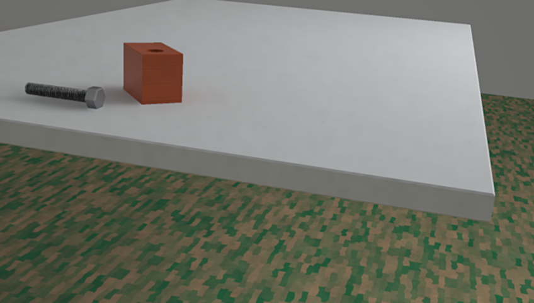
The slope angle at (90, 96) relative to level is 60°.
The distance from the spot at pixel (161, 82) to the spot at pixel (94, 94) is 9.0 cm.
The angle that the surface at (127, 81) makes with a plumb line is 0°.
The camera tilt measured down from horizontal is 18°.
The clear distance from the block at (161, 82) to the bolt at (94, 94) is 4.6 cm.
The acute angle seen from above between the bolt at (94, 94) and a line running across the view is 16°.
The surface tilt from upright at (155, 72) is 0°.
